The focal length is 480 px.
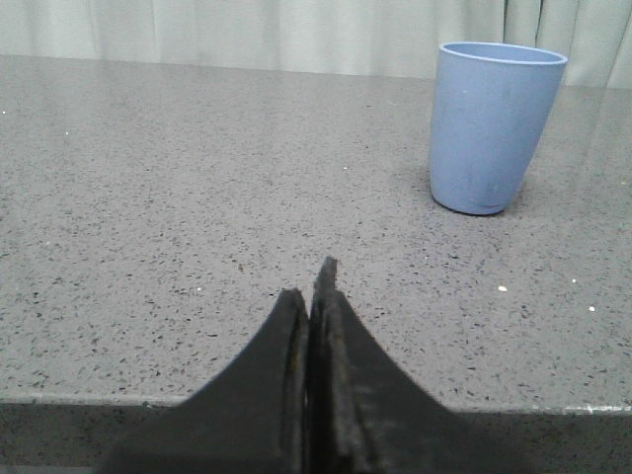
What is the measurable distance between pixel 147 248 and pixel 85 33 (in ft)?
1.94

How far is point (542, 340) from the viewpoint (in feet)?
0.74

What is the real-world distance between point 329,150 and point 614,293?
0.26 m

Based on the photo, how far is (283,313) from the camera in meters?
0.11

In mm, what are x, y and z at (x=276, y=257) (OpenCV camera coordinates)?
(-23, 24, 278)

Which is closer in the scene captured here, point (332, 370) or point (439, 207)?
point (332, 370)

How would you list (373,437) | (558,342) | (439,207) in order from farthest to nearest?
(439,207) > (558,342) > (373,437)

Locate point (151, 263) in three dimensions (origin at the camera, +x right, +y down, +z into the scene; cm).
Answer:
(-9.0, 2.6, 26.6)

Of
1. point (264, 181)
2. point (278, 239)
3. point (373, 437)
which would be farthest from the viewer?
point (264, 181)

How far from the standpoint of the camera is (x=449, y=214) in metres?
0.34

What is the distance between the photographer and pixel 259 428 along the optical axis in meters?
0.06

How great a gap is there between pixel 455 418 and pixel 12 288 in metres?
0.24

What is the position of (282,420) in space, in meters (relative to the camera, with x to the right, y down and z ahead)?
(-0.005, 0.027, 0.065)

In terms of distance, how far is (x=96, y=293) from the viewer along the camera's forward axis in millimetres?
239

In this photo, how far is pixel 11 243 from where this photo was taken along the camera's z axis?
10.83 inches

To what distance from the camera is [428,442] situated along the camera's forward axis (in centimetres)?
6.2

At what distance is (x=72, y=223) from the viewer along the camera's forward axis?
0.30 metres

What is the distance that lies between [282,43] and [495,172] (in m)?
0.51

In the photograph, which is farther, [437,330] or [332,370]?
[437,330]

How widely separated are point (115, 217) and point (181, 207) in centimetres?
4.1

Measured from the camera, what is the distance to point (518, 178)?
33.1 centimetres

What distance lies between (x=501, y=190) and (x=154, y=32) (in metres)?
0.60

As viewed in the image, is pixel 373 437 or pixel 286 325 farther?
pixel 286 325
